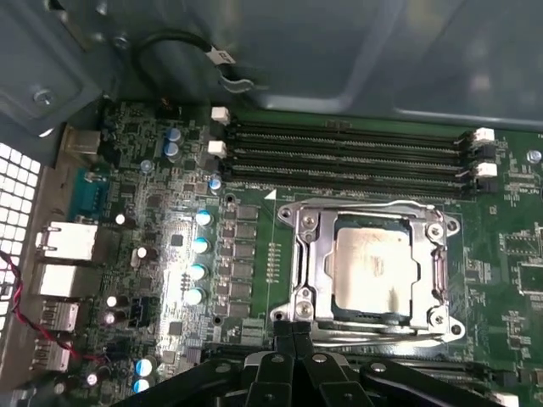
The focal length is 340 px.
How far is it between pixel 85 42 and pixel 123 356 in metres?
0.141

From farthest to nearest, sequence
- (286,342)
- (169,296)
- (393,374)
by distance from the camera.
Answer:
(169,296), (286,342), (393,374)

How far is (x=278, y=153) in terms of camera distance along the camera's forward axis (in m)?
0.195

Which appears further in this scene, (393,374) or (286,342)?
(286,342)

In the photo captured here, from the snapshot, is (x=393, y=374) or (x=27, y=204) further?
(x=27, y=204)

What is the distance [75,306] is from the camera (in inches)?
6.38

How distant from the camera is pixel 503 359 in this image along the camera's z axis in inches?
6.88

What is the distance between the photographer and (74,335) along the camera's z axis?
162mm

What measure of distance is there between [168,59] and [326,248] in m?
0.124

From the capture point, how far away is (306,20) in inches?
5.42

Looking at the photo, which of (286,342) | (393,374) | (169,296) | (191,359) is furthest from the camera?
(169,296)

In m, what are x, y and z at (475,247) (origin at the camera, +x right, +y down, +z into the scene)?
(0.116, 0.022, 0.187)

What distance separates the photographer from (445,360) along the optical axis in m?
0.173

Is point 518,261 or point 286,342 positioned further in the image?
point 518,261

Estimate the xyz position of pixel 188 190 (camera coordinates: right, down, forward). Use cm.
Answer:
(-4.6, -1.0, 19.0)

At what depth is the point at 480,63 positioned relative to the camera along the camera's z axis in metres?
0.152

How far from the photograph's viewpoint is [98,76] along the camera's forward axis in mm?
147

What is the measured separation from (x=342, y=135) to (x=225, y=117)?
68 millimetres

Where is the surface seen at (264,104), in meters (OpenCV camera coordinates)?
(-0.003, -0.061, 0.201)

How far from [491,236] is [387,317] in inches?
3.06

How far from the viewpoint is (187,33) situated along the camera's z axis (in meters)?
0.148

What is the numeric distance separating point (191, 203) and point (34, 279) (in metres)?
0.081

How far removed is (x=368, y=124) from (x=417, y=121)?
3.0 cm
